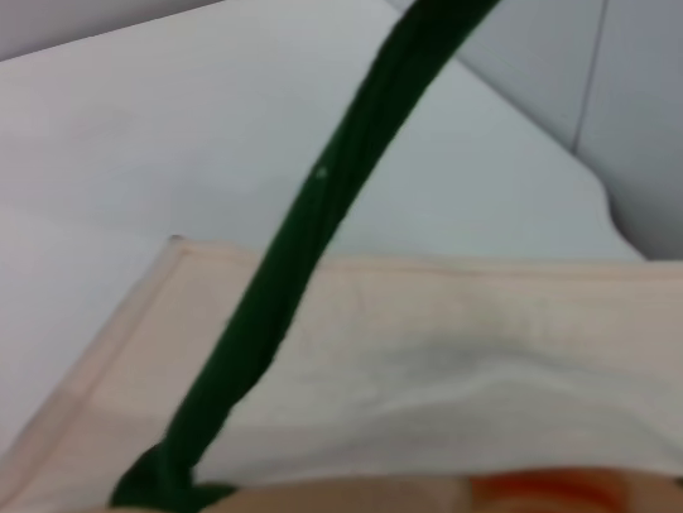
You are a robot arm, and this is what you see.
[request] Guess how far the spot at x=652, y=223 is from the lens. (in metres)
[reply] 0.492 metres
[request] What's the front-to-back distance from the spot at x=244, y=479 to the spot at x=18, y=283, relative to the camera? (in metres)
[reply] 0.122 metres
[request] Depth of the spot at x=533, y=196 from the viewer? (in metres)
[reply] 0.502 metres
[request] please estimate depth for the spot at x=289, y=398
(in metres)
[reply] 0.388 metres
[request] From where this photo was taken, how far away is the spot at x=621, y=343? (in metres)
[reply] 0.404 metres
[request] Say how far the spot at x=621, y=343 is from the spot at x=17, y=476. (in metres)
[reply] 0.309 metres
[request] Could you tell me how far apart the spot at x=18, y=283 and the spot at x=289, y=398 really are? (in metres)
[reply] 0.201 metres
